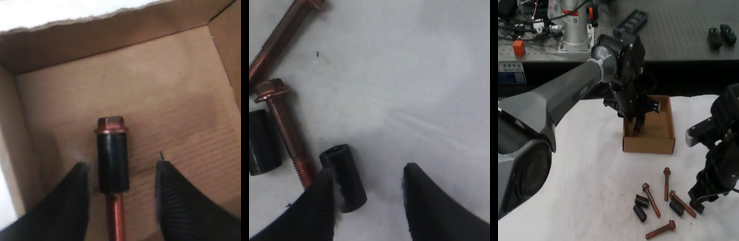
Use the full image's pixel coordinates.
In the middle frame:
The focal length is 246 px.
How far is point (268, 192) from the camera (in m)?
0.144
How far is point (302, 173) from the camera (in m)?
0.135
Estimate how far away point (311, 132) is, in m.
0.140
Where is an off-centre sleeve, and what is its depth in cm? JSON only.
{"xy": [344, 178], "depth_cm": 12.9}
